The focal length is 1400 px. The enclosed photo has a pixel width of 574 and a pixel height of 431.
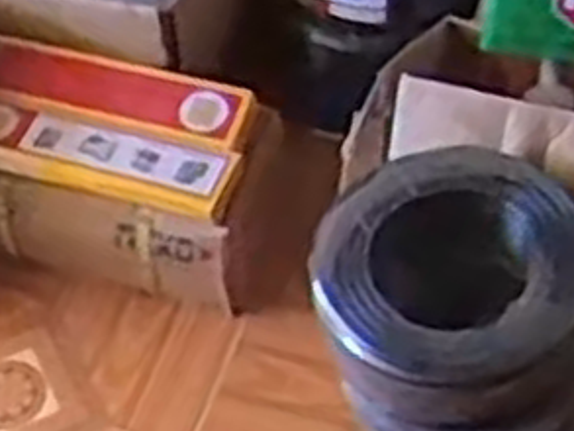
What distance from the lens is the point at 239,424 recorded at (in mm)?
1391

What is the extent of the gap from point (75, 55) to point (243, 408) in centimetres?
41.6

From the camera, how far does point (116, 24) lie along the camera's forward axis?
4.804ft

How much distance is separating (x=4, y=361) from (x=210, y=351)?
0.212m

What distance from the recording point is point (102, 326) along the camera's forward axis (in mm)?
1475

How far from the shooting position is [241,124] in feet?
4.747

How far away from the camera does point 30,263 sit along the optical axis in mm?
1519

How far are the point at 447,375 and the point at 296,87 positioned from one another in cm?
58.4

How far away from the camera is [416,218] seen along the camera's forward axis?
116.7 centimetres

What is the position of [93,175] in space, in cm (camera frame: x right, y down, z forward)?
(-19.3, -4.0, 138.6)

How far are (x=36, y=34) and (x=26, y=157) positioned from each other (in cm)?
16.9

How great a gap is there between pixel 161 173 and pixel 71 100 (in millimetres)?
151

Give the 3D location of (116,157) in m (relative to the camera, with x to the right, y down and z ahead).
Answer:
(-0.171, -0.058, 1.405)

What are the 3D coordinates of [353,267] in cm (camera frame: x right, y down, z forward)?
(5.4, 4.2, 113.5)

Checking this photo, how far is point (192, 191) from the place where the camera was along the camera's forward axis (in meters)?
1.381

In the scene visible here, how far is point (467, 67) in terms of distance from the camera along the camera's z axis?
4.620ft

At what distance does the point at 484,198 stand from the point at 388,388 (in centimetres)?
18.2

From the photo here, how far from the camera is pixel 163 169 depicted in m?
1.396
